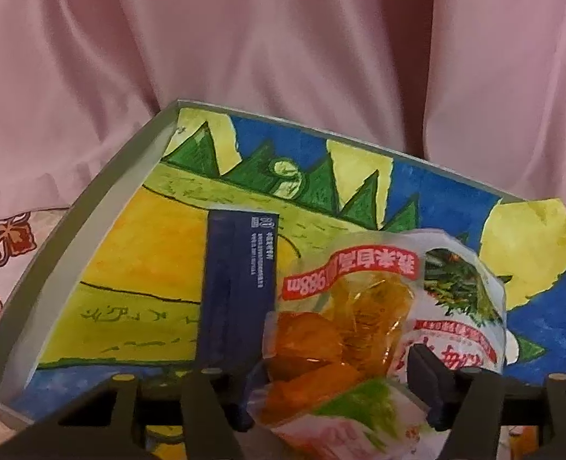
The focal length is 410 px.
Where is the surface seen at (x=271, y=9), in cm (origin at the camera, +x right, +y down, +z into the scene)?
(-1.4, -17.0, 28.2)

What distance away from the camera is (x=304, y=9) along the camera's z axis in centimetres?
28.5

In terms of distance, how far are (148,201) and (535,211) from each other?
0.998ft

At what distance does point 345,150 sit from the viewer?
1.008 ft

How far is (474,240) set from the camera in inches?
11.59

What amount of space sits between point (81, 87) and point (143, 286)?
7.36 inches

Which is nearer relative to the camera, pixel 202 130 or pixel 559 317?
pixel 559 317

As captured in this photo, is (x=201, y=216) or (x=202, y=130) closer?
(x=201, y=216)

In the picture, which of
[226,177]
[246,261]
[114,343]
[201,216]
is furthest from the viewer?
[226,177]

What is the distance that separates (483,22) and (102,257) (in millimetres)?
299

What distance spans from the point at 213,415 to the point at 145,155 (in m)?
0.223

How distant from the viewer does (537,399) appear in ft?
0.253

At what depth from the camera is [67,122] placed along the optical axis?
0.276 metres

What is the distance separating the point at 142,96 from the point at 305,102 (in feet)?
0.441

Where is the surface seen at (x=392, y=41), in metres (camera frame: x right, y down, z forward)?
(0.086, -0.159, 0.304)

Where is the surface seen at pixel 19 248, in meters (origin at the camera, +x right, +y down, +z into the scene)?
(-0.152, 0.008, 0.196)

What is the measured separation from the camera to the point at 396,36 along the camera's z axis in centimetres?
30.0

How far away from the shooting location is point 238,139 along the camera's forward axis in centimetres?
30.3

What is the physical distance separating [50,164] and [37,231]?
6.5 centimetres

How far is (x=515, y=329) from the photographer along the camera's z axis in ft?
0.750

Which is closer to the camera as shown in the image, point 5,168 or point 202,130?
point 5,168

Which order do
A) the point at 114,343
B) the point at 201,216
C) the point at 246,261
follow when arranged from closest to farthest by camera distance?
the point at 114,343 < the point at 246,261 < the point at 201,216

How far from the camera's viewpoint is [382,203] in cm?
29.6
